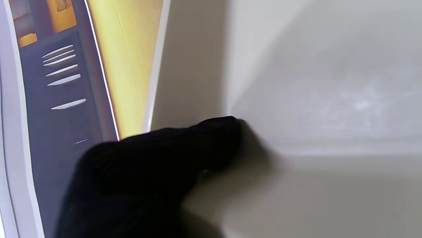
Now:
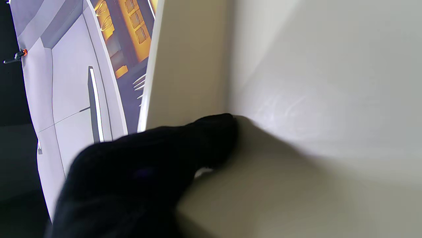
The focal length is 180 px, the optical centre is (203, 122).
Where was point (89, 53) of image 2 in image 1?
out of view
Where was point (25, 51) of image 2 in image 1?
out of view
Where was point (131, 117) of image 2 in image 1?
[35, 96]
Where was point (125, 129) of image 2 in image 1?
[24, 112]
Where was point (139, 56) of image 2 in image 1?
[56, 25]
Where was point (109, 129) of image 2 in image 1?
[0, 109]
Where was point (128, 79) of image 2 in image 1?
[37, 51]
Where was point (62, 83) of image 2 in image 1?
out of view
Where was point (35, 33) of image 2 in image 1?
out of view
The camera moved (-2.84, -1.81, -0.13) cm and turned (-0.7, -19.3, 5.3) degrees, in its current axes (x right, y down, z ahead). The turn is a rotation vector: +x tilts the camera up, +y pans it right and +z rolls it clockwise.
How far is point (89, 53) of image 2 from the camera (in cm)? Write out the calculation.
In image 1: out of view, so can't triangulate
Estimated depth ~ 60.0 cm
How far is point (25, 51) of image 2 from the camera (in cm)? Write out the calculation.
In image 1: out of view, so can't triangulate
Estimated depth ~ 76.4 cm
